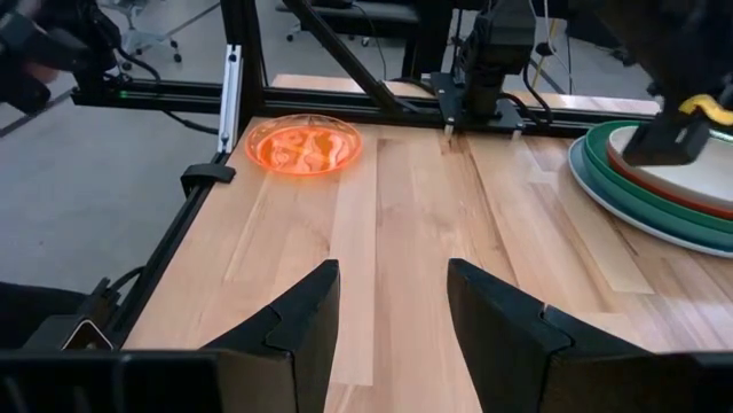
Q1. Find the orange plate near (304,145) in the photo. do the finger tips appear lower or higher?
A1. lower

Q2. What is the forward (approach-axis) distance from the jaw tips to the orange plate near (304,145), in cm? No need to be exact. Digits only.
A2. 41

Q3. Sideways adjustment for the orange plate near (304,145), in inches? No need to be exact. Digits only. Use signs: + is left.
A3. 4

